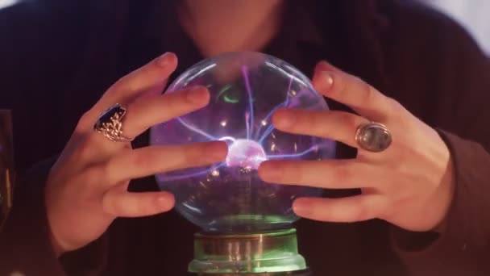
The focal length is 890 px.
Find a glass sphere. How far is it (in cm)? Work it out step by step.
Location: (244, 140)
Endpoints: (225, 232), (257, 52)
Apparent size = √((257 - 225)² + (232 - 52)²) = 183 px
Actual size ≈ 14.3 cm
Depth = focal length × actual size / apparent size = 890 × 14.3 / 183 = 69.5 cm
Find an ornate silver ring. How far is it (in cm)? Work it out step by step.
Location: (112, 124)
Endpoints: (110, 107), (114, 141)
Apparent size = √((114 - 110)² + (141 - 107)²) = 34 px
Actual size ≈ 2.5 cm
Depth = focal length × actual size / apparent size = 890 × 2.5 / 34 = 65.4 cm
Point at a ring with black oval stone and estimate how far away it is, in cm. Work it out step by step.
Location: (373, 137)
Endpoints: (355, 133), (391, 140)
Apparent size = √((391 - 355)² + (140 - 133)²) = 37 px
Actual size ≈ 2.6 cm
Depth = focal length × actual size / apparent size = 890 × 2.6 / 37 = 62.5 cm
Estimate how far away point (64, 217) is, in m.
0.737
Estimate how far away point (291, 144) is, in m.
0.693
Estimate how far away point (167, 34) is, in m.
0.896
